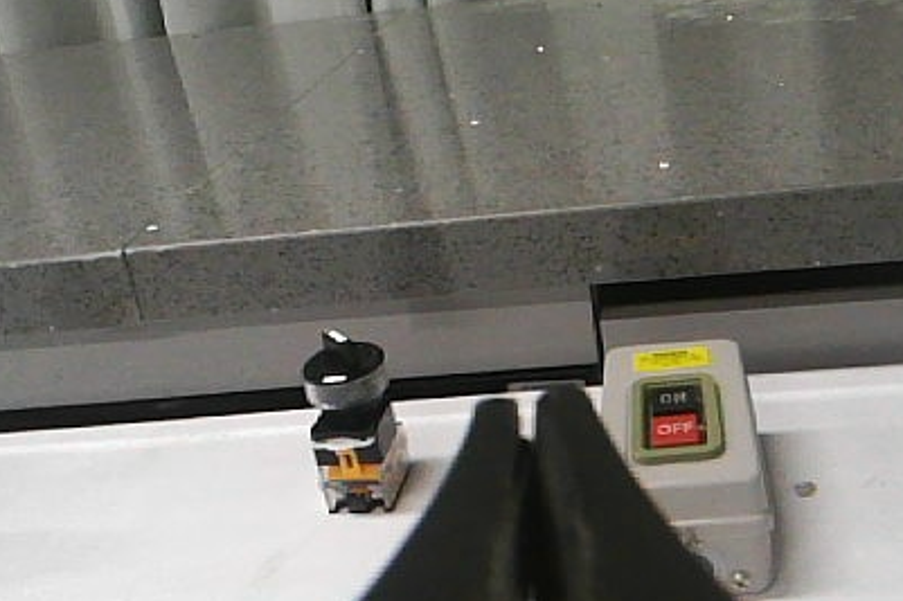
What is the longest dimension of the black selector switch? 0.074 metres
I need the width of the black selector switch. 0.035 metres
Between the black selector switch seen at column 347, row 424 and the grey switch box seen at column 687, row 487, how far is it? 0.150 metres
